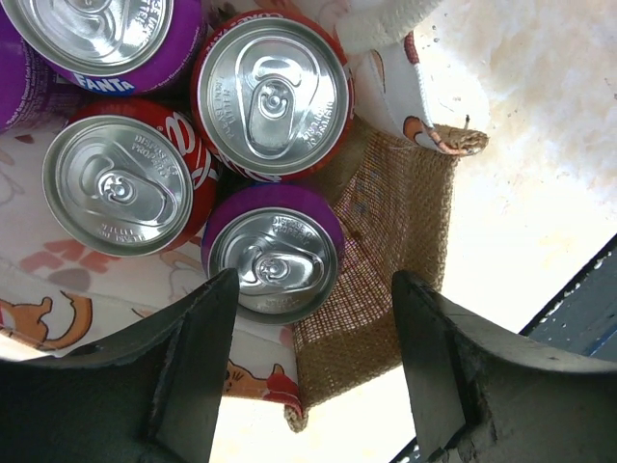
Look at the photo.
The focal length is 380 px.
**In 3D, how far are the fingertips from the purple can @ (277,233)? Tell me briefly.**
Roughly 2.4 cm.

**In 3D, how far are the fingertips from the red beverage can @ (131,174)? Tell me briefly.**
Roughly 7.8 cm.

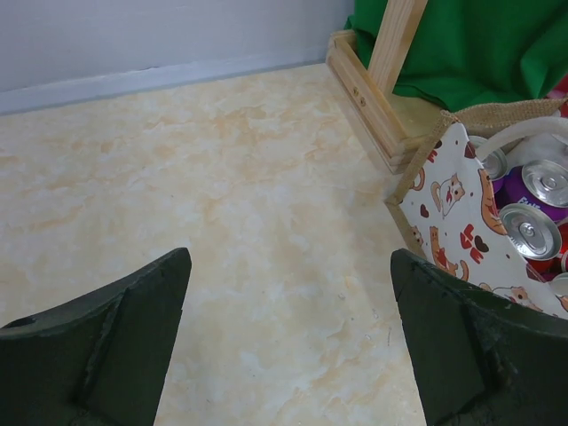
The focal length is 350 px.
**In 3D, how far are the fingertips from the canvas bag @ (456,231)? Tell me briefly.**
Roughly 21.1 cm.

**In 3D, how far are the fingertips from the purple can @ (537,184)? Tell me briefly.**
Roughly 28.4 cm.

